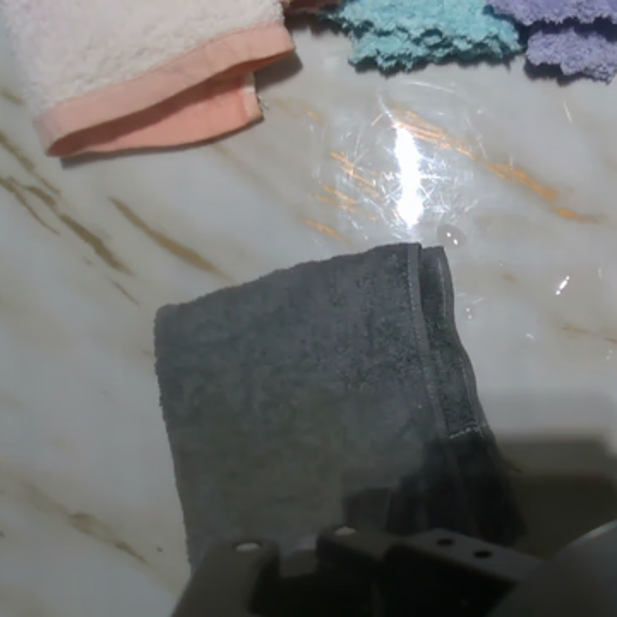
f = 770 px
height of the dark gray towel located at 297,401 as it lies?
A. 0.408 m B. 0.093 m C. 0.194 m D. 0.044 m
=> D. 0.044 m
